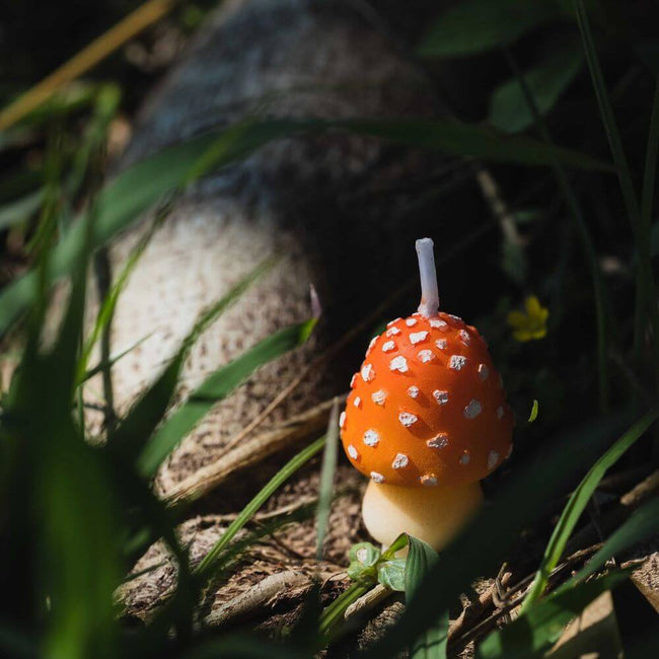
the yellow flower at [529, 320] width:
1.1 centimeters
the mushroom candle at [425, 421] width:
3.7 centimeters
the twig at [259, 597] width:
0.5 centimeters
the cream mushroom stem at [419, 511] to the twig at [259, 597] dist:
4.3 centimeters
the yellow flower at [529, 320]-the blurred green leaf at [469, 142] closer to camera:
the blurred green leaf
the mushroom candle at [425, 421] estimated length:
6.5 centimeters
